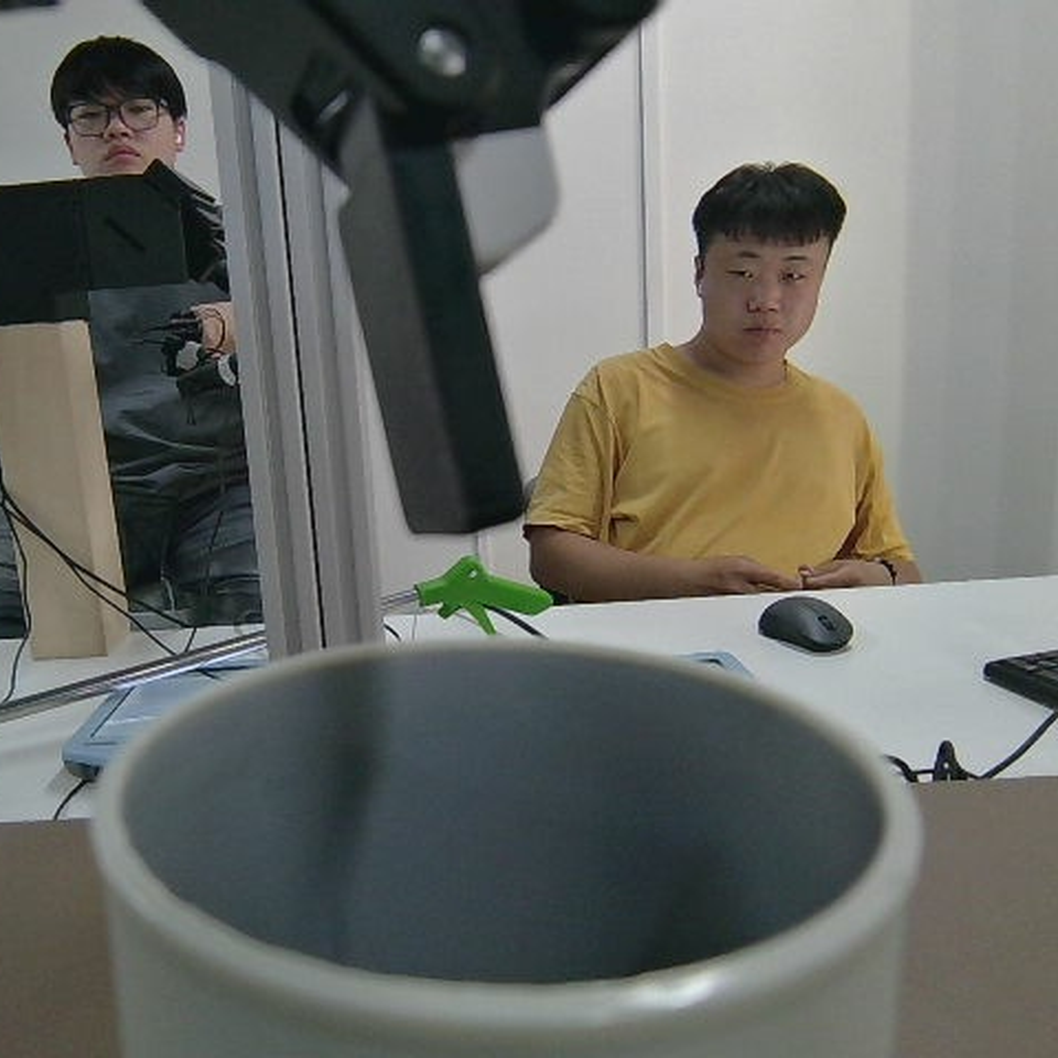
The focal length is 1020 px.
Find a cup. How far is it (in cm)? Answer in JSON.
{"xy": [505, 849], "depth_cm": 14.7}
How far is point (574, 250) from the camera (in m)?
2.354
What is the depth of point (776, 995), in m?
0.082
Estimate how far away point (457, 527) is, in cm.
21.7
